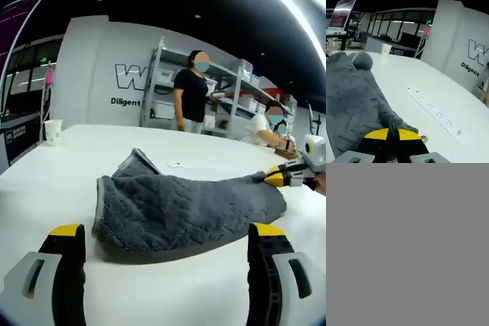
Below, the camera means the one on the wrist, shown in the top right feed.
**Checking: how far is the spot at (369, 19) from my camera right now (mm)?**
About 5248mm

**Checking: how far is the spot at (402, 23) from my camera right now (mm)?**
About 3875mm

**Checking: how far is the spot at (436, 96) from my camera right now (mm)?**
About 378mm

